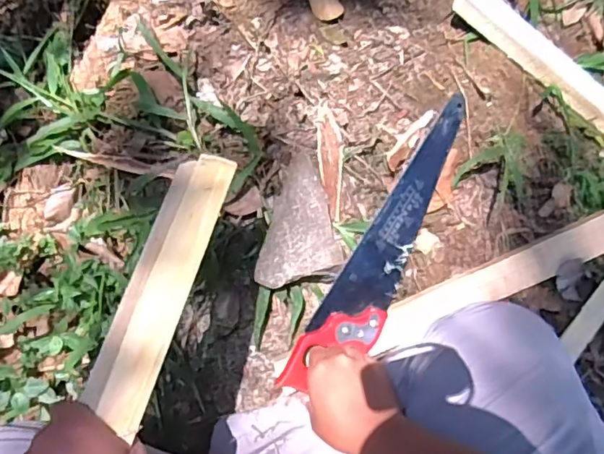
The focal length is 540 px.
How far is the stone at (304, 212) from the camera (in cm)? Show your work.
Edge pixels: (308, 154), (269, 289)
Physical size ≈ 18.7 cm
Size in the image = √((308 − 269)² + (289 − 154)²) = 141 px
Depth = focal length × physical size / size in the image = 540 × 18.7 / 141 = 71.6 cm
